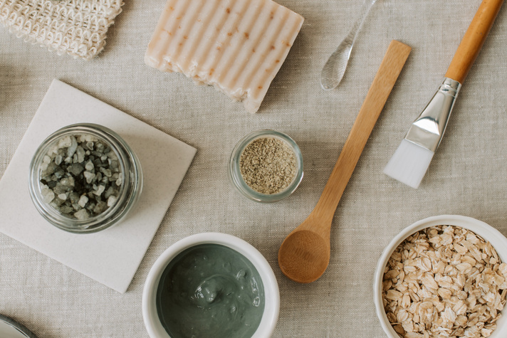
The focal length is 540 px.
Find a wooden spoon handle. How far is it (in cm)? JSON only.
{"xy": [362, 129], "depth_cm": 31.7}
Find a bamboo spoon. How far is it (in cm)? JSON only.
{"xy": [319, 222], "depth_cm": 31.5}
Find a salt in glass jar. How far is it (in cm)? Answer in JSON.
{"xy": [121, 184], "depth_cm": 28.1}
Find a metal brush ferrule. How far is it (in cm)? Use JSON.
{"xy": [434, 117], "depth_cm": 31.3}
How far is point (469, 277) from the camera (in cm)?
29.9
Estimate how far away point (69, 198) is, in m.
0.278
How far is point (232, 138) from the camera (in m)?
0.321
